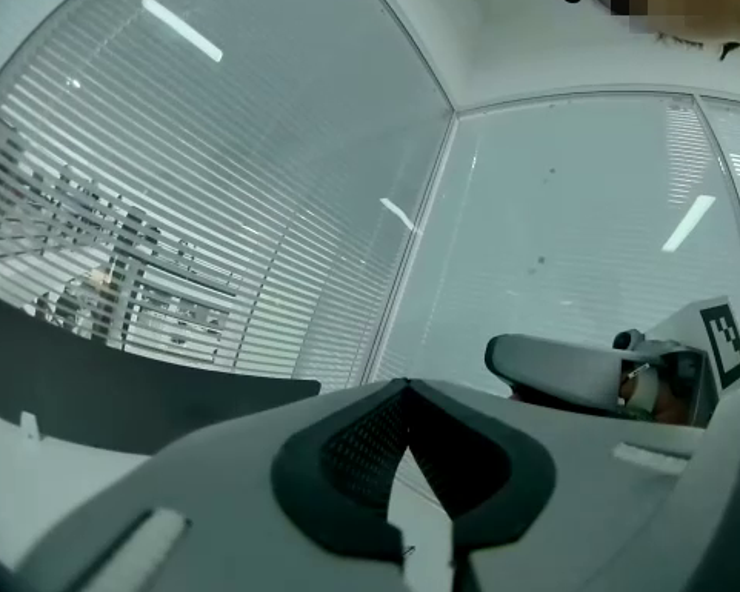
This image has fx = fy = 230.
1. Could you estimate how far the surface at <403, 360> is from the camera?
Approximately 78.4 centimetres.
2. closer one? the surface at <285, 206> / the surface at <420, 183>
The surface at <285, 206> is the nearer one.
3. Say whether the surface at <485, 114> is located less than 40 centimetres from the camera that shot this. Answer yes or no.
no
